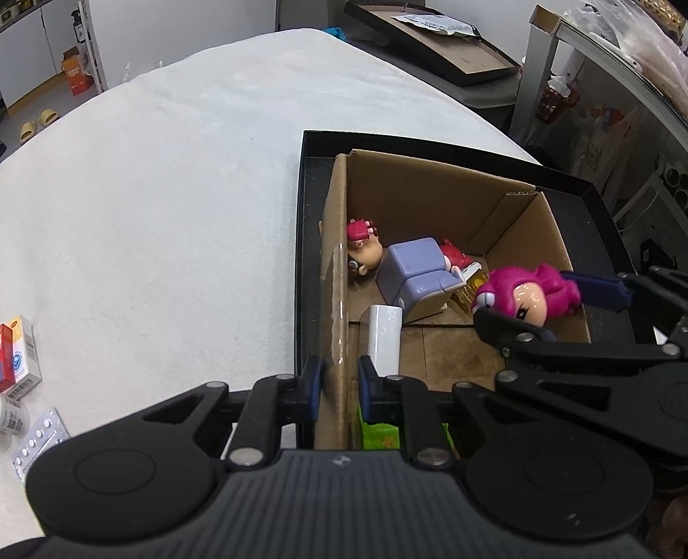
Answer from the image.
The depth of the point at (459, 208) is 218 mm.
The Euclidean distance from the point at (429, 403) to the point at (459, 208) measures 175 mm.
Between the point at (296, 525) and the point at (429, 403), the one that comes first in depth is the point at (296, 525).
Seen from the camera, the point at (359, 66) lies at a depth of 446 mm.
The point at (395, 152) has a depth from the camera of 309 mm.
The point at (595, 403) is at a depth of 68 mm.
The z-distance from the camera to the point at (509, 329) is 124 mm.
